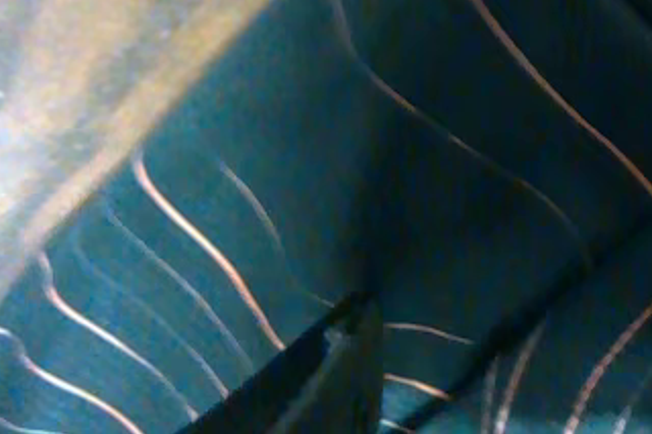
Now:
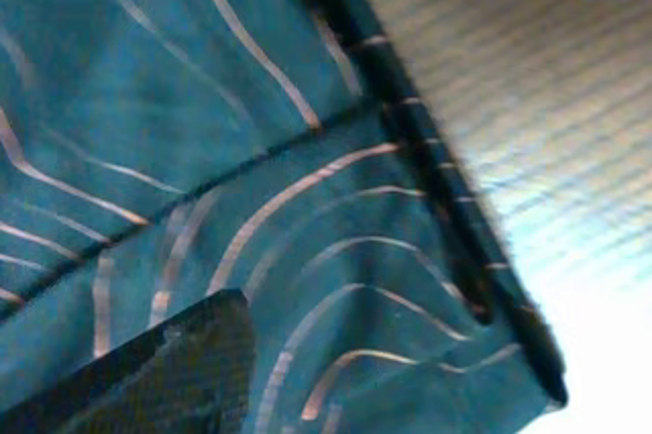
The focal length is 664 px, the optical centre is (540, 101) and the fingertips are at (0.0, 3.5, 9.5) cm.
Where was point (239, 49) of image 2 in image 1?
[546, 109]
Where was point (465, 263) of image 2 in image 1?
out of view
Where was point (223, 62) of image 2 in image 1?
[522, 136]
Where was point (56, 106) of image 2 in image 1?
[309, 257]
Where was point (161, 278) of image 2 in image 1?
out of view
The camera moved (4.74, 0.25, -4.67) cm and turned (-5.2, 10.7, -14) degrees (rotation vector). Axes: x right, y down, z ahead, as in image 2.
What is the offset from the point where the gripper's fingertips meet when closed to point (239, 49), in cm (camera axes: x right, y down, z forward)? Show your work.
Match in image 1: (546, 109)
Lens distortion: small
With the camera's turn undone = (546, 109) rotated by (5.2, -10.7, 14) degrees = (427, 35)
Parallax in x = 427 - 239 = 188 px
Pixels from centre = 427 - 540 = -113 px
Depth = (focal length * move right - pixels from centre * move ahead) / parallax = (664 * 4.74 - (-113) * (-4.67)) / 188 = (3147.36 - 527.71) / 188 = 2619.65 / 188 = 13.9 cm
Right of the camera = (x - centre x) * depth / focal length = (239 - 540) * 13.9 / 664 = -6.3 cm
Down from the camera = (y - centre y) * depth / focal length = (49 - 101) * 13.9 / 664 = -1.1 cm
Offset = (right, down, depth) - fingertips = (-6.3, -1.1, 13.9) - (0.0, 3.5, 9.5) = (-6.3, -4.6, 4.4) cm
Would the fingertips close on that exact spot? no
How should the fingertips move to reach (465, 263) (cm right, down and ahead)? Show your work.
Match in image 1: out of view, so can't triangulate
Depth by eye ≈ 15.2 cm
Right of the camera = (x - centre x) * depth / focal length = (465 - 540) * 15.2 / 664 = -1.7 cm
Down from the camera = (y - centre y) * depth / focal length = (263 - 101) * 15.2 / 664 = 3.7 cm
Offset = (right, down, depth) - fingertips = (-1.7, 3.7, 15.2) - (0.0, 3.5, 9.5) = (-1.7, 0.2, 5.7) cm
Would the fingertips close on that exact spot? no
